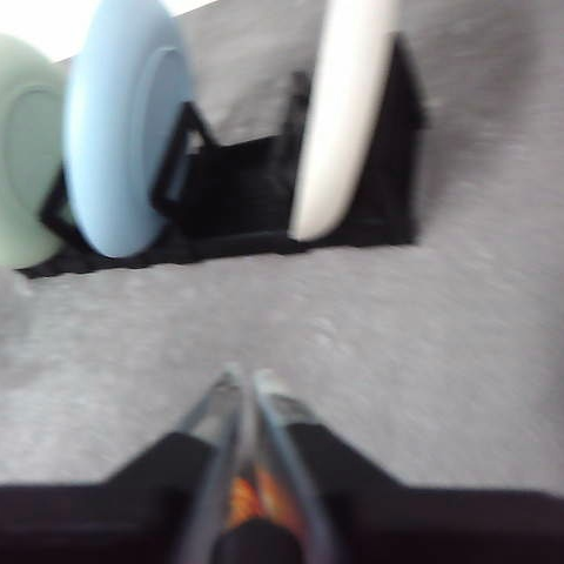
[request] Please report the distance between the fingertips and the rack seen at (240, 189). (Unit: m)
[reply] 0.347m
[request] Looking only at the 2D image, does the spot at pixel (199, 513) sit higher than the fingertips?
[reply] no
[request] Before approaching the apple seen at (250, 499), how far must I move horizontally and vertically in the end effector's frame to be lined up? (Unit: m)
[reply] right 0.002m and down 0.163m
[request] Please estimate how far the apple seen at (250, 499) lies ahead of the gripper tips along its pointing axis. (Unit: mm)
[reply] 132mm
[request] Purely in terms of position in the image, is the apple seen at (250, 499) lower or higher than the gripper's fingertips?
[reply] lower
